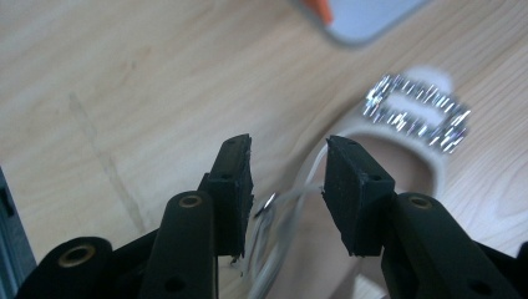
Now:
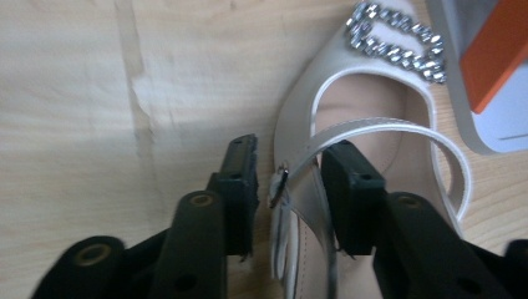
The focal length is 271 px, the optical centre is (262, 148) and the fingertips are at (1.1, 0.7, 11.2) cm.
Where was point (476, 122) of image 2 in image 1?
[335, 30]
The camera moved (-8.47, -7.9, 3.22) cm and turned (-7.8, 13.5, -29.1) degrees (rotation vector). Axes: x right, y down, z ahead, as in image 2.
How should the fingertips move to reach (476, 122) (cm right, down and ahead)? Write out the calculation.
Match in image 1: (335, 30)
Lens distortion: small
Without the rotation = (335, 30) rotated by (7.8, -13.5, 29.1) degrees = (331, 29)
Parallax in x = 331 - 476 = -145 px
Pixels from centre = 331 - 262 = 69 px
Depth = (focal length * move right - pixels from centre * move ahead) / parallax = (271 * (-8.47) - 69 * 3.22) / (-145) = (-2295.37 - 222.18) / (-145) = -2517.55 / (-145) = 17.4 cm
Right of the camera: about 13.9 cm
Down from the camera: about -1.7 cm
From the fingertips = (right, down, depth) - fingertips = (13.9, -1.7, 17.4) - (1.1, 0.7, 11.2) = (12.8, -2.4, 6.2) cm
Would closing now pinch that exact spot? no
